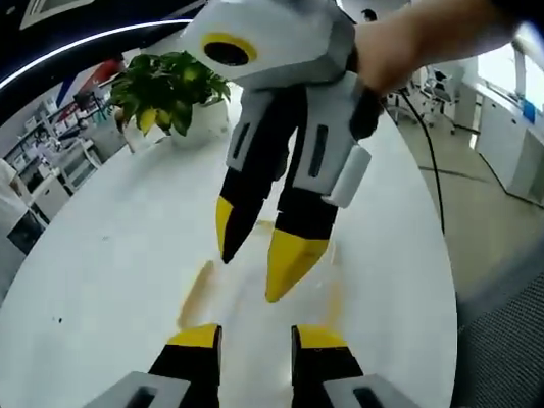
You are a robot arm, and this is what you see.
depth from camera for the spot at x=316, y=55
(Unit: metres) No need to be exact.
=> about 0.08 metres
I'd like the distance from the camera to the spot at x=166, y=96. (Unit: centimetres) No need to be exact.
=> about 44 centimetres
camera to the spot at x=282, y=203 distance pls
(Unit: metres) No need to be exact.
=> about 0.11 metres
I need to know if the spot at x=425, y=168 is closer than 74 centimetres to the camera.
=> no
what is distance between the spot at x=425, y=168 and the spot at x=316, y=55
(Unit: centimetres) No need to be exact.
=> about 212 centimetres
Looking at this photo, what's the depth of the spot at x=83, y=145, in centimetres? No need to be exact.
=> about 196 centimetres
